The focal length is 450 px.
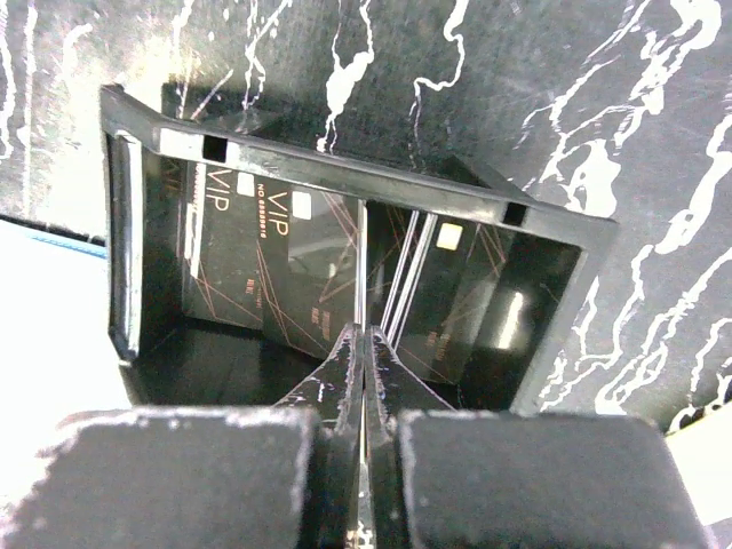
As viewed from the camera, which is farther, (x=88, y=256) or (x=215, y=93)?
(x=88, y=256)

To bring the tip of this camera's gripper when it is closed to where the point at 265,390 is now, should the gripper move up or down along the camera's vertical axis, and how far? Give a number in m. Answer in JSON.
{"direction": "down", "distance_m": 0.031}

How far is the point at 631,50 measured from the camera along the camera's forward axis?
187mm

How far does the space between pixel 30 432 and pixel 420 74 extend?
0.983 feet

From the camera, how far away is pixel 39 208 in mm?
210

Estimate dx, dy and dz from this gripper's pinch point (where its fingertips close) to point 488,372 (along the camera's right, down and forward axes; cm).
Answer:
(5.4, 2.1, 4.7)

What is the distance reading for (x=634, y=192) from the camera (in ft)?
0.696

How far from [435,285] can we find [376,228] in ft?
0.133

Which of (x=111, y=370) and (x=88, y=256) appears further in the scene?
(x=111, y=370)

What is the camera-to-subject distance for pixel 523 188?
210 mm

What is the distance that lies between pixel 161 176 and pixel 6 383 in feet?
0.574

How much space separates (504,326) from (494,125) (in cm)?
8.9

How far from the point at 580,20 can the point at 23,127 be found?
24.3 centimetres

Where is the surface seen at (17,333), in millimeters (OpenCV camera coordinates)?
(-190, 29, 239)

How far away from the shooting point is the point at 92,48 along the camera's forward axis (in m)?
0.183

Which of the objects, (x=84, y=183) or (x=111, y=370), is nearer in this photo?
(x=84, y=183)

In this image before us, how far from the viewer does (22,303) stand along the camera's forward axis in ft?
0.759

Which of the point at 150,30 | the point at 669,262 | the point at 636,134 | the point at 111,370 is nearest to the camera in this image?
the point at 150,30

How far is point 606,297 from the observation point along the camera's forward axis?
236 mm

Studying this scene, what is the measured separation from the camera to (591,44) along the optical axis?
0.608 ft

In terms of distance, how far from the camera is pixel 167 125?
4.85 inches

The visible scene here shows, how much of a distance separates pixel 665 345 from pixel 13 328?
0.358 meters

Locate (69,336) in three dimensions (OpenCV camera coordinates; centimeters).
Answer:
(-16.3, 3.1, 24.0)

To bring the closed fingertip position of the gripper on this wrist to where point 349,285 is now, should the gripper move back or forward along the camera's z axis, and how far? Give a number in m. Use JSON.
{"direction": "forward", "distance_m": 0.053}

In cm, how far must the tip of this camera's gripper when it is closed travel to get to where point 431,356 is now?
8.7

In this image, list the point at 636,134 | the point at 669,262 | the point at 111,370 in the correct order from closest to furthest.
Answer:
the point at 636,134 < the point at 669,262 < the point at 111,370

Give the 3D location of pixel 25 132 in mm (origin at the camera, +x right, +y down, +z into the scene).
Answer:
(-152, -65, 196)
